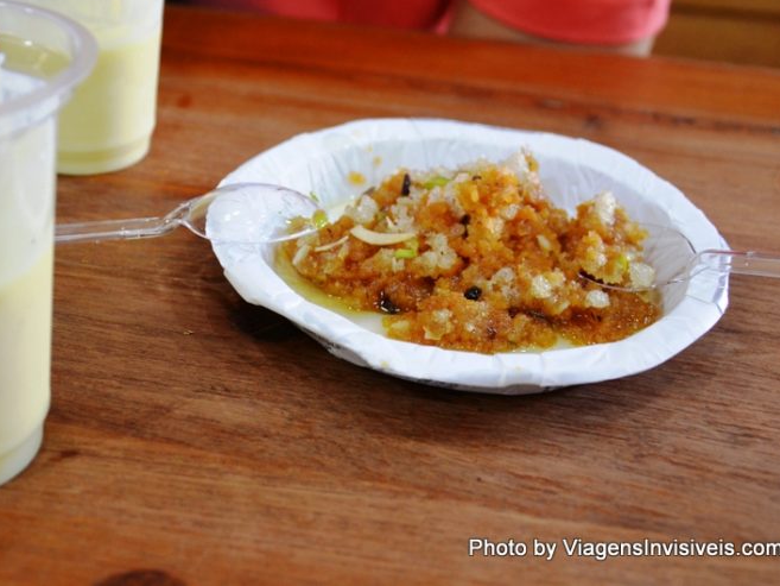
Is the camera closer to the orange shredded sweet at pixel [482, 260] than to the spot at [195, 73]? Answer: Yes.
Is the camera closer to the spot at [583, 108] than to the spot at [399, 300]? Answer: No.
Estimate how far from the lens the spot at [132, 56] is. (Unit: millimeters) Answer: 460 millimetres.
